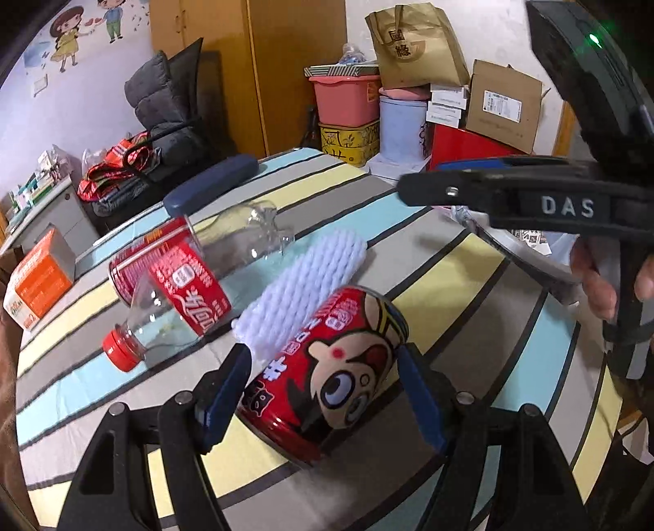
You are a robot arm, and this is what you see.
Which sits in front relative to the camera, the spot at (371, 125) or the spot at (442, 107)?
the spot at (442, 107)
What's the depth of the spot at (348, 283) in this frame? A rough figure will do.
approx. 17 centimeters
What's the camera depth reading for the spot at (216, 102)? A rough figure will do.
approx. 70 centimeters
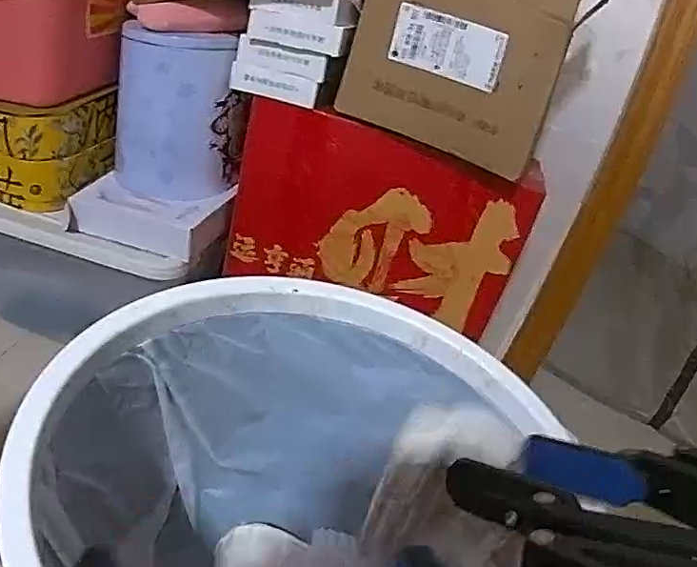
Which sits in front relative to the camera, the spot at (412, 366) or the spot at (347, 113)?
the spot at (412, 366)
What's the depth of the spot at (37, 385) in this frame? A rough figure will do.
approx. 20 centimeters
What's the camera depth reading for the spot at (516, 156)? A rough figure will do.
approx. 66 centimeters
